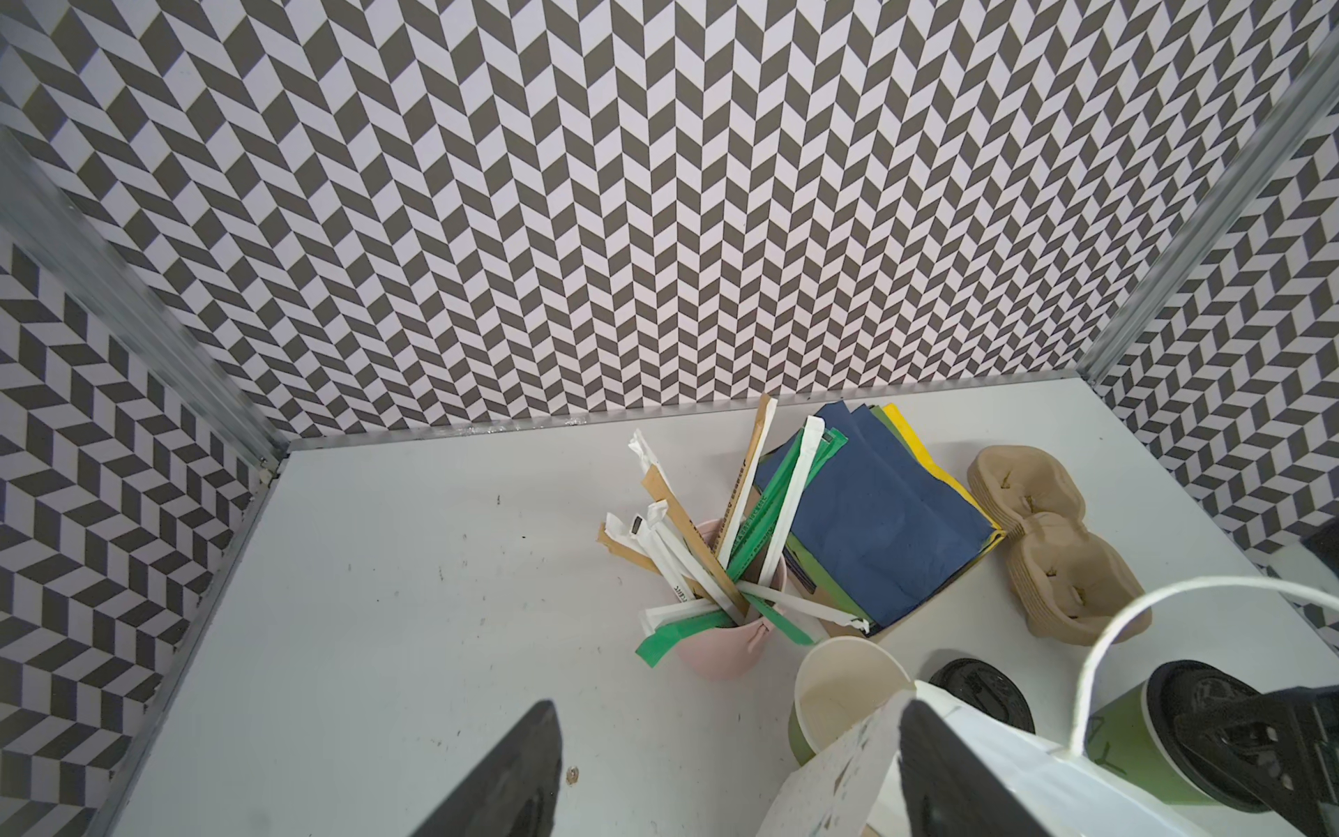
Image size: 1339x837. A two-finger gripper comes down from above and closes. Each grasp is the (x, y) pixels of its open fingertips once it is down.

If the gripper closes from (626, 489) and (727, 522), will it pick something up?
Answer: Yes

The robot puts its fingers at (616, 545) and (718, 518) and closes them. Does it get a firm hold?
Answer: Yes

